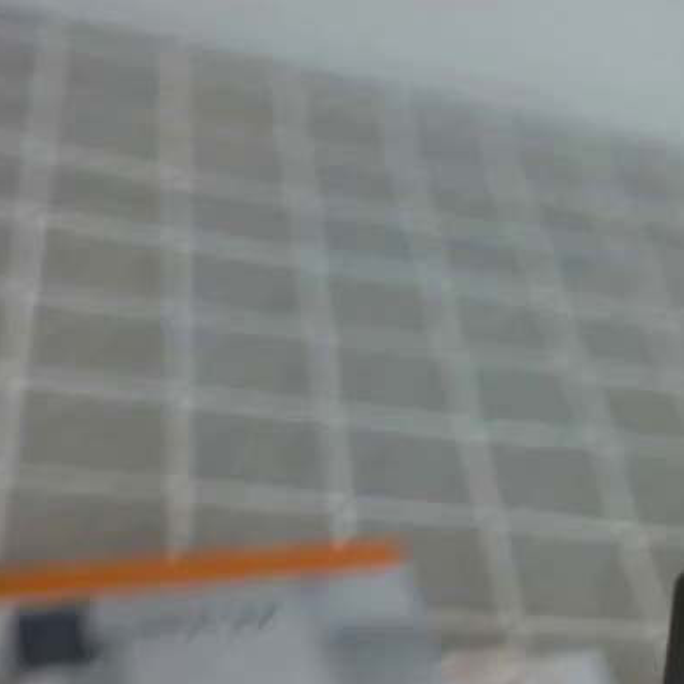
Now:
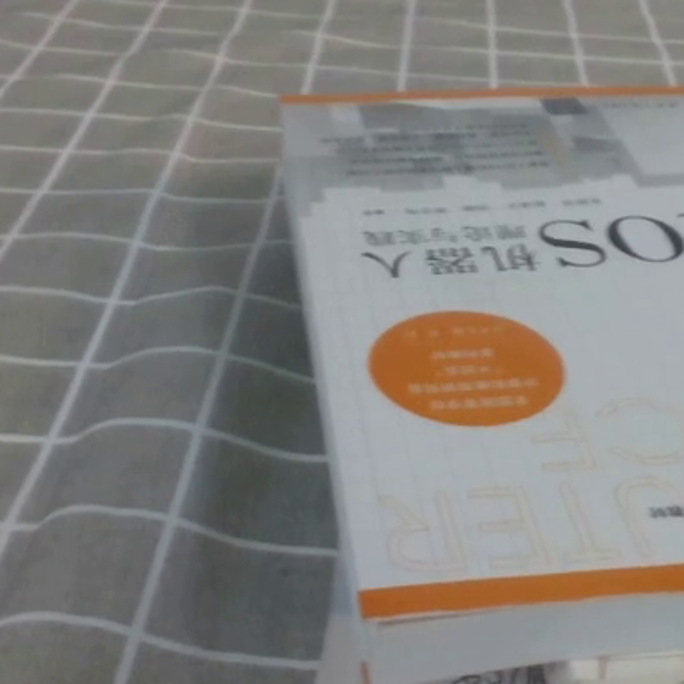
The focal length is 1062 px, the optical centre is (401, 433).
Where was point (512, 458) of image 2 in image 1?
out of view
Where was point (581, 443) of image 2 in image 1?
out of view
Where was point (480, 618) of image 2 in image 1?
out of view
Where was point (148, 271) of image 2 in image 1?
out of view
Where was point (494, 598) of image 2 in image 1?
out of view
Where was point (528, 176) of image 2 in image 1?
out of view
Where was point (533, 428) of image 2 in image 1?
out of view
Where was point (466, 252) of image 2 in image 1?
out of view
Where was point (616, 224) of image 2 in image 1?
out of view
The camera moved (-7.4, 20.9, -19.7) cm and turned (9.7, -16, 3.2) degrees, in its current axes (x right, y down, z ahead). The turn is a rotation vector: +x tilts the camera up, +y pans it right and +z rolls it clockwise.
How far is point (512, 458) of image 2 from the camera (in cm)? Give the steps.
Same point in image 1: out of view, so can't triangulate
Estimated depth ≈ 25.3 cm
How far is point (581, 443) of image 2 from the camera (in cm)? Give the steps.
Same point in image 1: out of view, so can't triangulate
Estimated depth ≈ 25.7 cm
